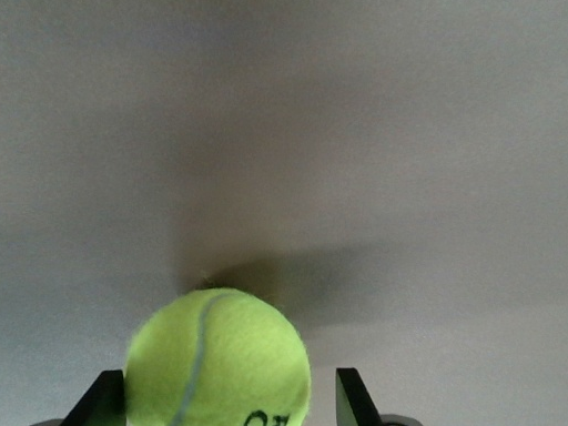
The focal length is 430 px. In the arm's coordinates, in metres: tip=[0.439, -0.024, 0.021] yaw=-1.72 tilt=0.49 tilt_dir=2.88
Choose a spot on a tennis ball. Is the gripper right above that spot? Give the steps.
Tennis ball: pixel (220, 382)
Spot straight below the gripper: (236, 329)
Offset right in the image ~ 0.001 m
Offset up in the image ~ 0.038 m (measured parallel to the ground, though from here the point appears below the landing spot)
Image right, in the arm's axes = (cos(yaw), sin(yaw)) = (cos(-1.72), sin(-1.72)) = (-0.149, -0.989)
Image up, in the arm's axes = (-sin(yaw), cos(yaw)) = (0.989, -0.149)
Move = offset right * image right + offset up * image up = 0.001 * (-0.149, -0.989) + 0.038 * (0.989, -0.149) = (0.037, -0.007) m
New position = tip + move = (0.439, -0.024) + (0.037, -0.007) = (0.476, -0.031) m
Length of the move = sqrt(0.037**2 + (-0.007)**2) = 0.038 m
Lined up (within 0.02 m)? 0.038 >= 0.02, so no
